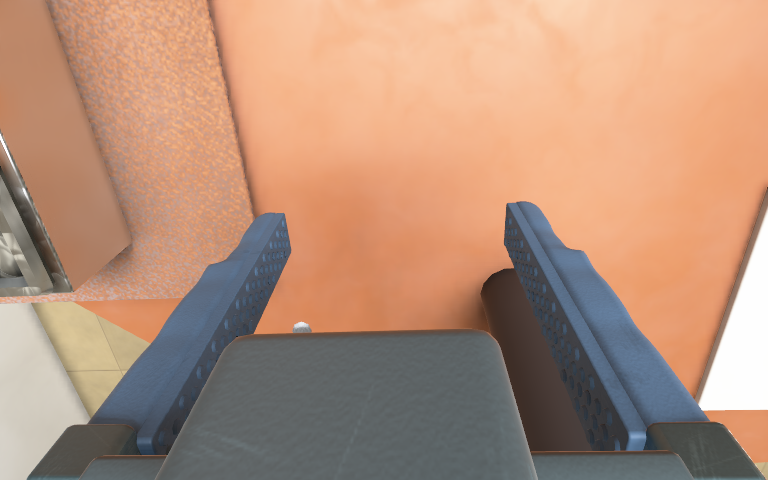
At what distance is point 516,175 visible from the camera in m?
0.296

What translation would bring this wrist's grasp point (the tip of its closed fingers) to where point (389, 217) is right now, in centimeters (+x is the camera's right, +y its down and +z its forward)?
(0.0, -1.1, 14.5)

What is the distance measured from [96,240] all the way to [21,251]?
0.047 m

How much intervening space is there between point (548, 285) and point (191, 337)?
0.288 ft

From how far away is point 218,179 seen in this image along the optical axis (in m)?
0.296

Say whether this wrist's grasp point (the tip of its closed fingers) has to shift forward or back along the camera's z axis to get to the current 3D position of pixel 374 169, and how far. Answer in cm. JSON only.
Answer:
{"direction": "forward", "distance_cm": 12.9}

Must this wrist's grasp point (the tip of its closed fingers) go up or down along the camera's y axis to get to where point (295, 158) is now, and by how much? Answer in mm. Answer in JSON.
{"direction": "up", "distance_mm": 49}

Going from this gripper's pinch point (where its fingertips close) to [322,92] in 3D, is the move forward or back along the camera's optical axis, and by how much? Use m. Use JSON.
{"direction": "forward", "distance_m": 0.108}

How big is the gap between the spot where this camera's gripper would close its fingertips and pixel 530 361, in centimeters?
13.0

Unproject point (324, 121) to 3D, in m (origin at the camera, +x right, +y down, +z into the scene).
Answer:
(-0.038, -0.075, 0.284)

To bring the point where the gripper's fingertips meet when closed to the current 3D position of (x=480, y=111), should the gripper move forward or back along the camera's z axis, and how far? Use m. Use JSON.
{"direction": "forward", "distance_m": 0.109}

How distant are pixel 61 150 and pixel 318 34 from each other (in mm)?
162

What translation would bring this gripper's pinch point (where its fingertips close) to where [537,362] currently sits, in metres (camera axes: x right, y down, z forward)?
(0.079, 0.071, 0.074)

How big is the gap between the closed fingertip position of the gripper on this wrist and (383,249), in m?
0.157

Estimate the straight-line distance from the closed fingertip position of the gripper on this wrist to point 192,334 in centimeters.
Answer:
8.5

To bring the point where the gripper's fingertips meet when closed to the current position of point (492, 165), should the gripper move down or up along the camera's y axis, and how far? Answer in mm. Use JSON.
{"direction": "up", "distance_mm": 44}

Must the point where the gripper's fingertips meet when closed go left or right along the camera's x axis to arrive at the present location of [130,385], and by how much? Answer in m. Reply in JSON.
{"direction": "left", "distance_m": 0.055}

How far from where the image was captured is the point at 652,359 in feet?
0.286

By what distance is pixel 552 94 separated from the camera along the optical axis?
0.891 feet

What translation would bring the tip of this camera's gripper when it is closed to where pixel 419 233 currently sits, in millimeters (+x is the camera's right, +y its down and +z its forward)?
(21, 0, 150)
